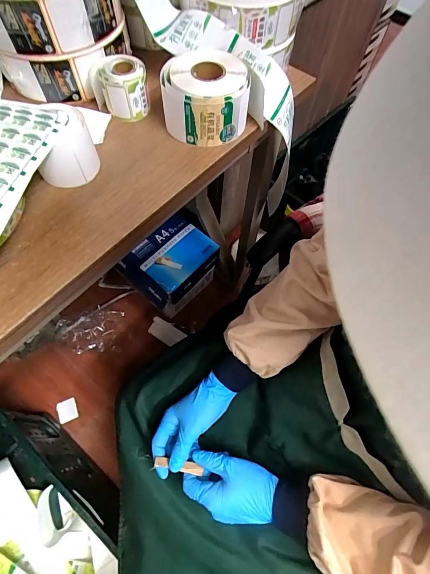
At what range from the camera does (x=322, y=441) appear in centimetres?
39.4

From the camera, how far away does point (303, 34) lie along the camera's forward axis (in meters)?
0.707

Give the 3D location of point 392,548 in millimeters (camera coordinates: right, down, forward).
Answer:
(180, 264, 327)

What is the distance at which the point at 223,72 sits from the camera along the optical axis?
1.329ft

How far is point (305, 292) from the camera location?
1.343 feet

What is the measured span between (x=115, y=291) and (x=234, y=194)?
514 mm

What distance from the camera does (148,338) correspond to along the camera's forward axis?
3.428 feet

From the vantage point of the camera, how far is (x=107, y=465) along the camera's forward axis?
88.0 cm

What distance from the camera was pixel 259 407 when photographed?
47.1 cm

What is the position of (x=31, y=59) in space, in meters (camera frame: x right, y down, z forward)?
(-0.232, -0.287, 0.404)

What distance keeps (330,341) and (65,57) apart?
0.505 metres

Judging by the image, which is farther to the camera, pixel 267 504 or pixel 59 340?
pixel 59 340

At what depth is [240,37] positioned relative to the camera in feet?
1.358

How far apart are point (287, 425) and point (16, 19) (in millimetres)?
596

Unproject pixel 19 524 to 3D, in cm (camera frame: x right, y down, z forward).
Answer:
(-47.8, 57.9, 78.9)

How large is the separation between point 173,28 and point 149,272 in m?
0.566

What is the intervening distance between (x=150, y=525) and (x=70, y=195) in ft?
1.464

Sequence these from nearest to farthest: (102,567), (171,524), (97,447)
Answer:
(171,524) → (102,567) → (97,447)

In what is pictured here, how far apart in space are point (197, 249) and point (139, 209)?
22.01 inches

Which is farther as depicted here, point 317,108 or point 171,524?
point 317,108

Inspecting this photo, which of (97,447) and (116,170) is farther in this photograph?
(97,447)

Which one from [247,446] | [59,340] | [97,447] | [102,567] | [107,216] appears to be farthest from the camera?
[59,340]

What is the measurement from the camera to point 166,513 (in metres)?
0.446
